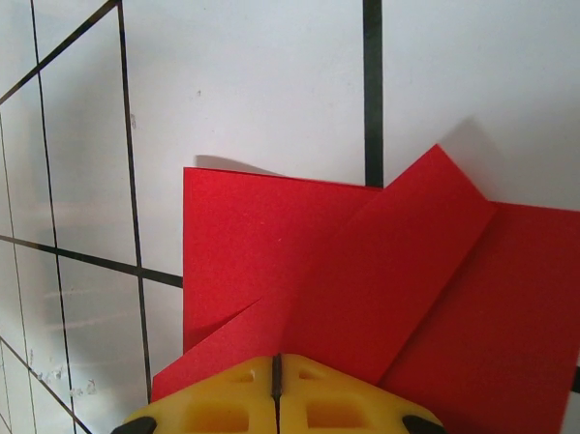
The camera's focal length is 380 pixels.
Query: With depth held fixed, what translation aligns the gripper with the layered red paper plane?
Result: Right 2.6 cm; up 3.4 cm.
